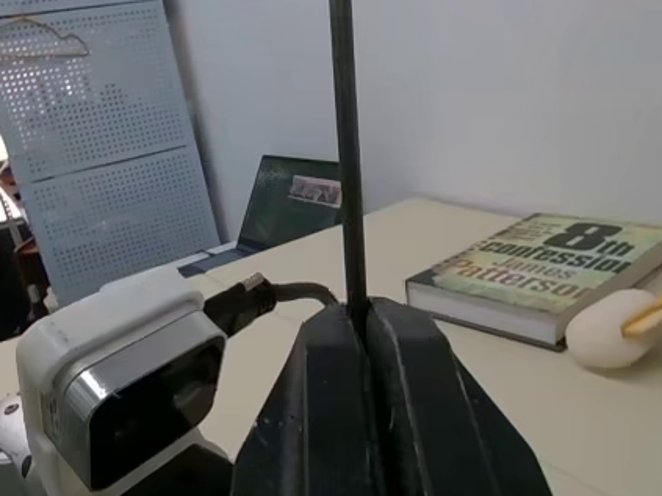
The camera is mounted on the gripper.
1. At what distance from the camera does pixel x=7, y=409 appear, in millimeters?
218
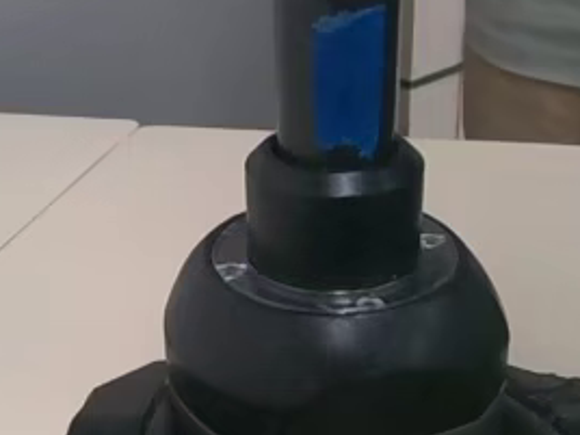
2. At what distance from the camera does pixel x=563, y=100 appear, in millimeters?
895
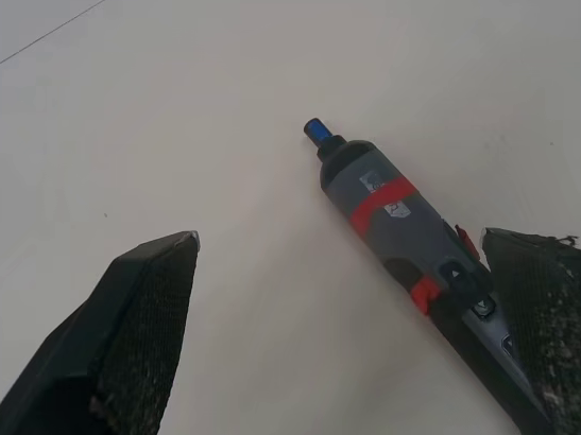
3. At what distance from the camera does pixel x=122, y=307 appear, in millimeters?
66
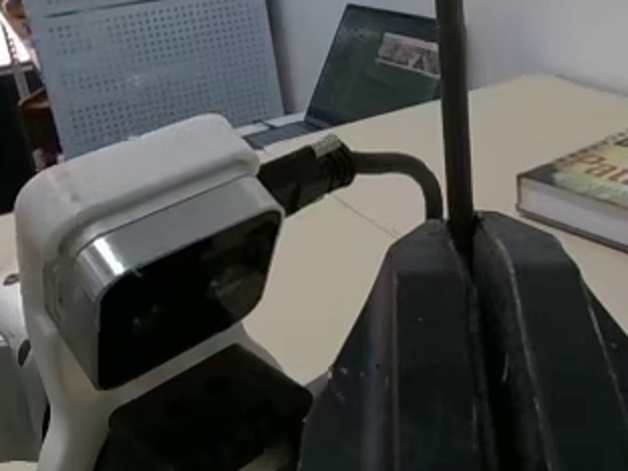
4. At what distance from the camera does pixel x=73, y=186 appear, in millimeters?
154
